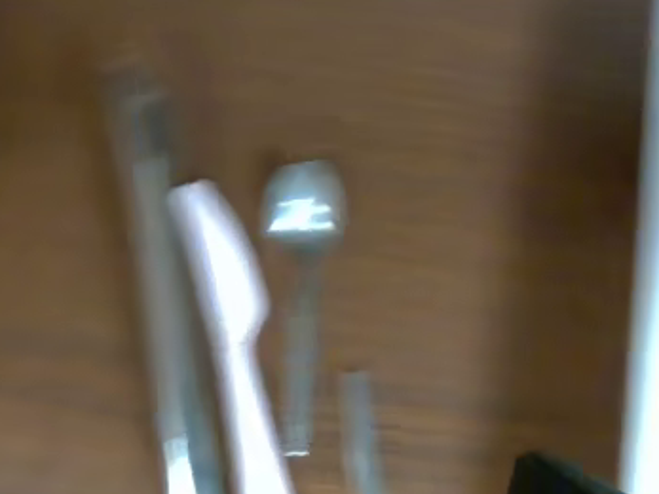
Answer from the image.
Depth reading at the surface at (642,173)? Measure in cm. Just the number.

32.8

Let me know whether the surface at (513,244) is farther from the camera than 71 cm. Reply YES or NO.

NO

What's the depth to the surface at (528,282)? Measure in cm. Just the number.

30.8

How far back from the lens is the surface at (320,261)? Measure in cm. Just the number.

29.9

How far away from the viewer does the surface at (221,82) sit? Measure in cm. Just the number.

31.6

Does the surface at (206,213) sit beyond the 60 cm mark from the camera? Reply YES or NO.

NO

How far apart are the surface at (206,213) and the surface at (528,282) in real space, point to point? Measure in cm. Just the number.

15.5

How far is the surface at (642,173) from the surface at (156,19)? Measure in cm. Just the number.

25.5

